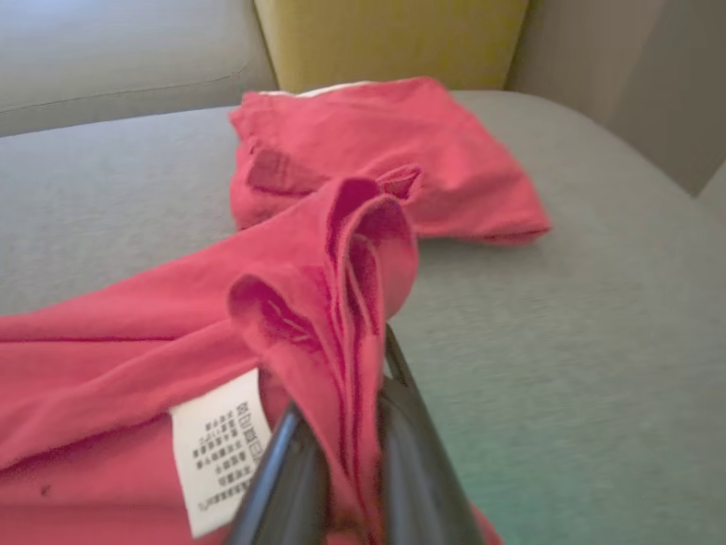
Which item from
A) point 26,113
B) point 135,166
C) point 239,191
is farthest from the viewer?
point 26,113

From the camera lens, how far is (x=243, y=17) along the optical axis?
0.642 m

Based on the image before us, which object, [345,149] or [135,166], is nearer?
[345,149]

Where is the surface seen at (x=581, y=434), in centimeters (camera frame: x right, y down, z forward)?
(8.6, 6.4, 14.3)

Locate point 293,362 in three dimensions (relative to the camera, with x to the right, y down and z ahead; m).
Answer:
(-0.015, 0.020, 0.079)

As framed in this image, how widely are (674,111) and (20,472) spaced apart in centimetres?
60.1

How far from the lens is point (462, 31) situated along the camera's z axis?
0.467 metres

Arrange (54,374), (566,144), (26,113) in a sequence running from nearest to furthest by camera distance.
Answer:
(54,374)
(566,144)
(26,113)

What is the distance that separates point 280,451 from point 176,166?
238mm

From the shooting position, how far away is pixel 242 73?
1.692ft

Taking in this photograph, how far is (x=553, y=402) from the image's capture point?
15.2cm

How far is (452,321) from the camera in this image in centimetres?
17.4

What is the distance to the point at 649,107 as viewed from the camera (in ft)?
1.359

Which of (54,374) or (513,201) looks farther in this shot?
(513,201)

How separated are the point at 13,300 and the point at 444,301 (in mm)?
207

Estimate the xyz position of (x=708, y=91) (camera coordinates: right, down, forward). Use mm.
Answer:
(376, -197, 412)

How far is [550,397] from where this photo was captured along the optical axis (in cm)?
15.3

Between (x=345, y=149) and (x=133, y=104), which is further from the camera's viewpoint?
(x=133, y=104)

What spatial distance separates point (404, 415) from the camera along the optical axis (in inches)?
2.71

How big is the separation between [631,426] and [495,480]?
65mm

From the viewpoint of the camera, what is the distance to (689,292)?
0.662 ft

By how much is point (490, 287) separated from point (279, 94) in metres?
0.200

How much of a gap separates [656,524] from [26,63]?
71.4 cm
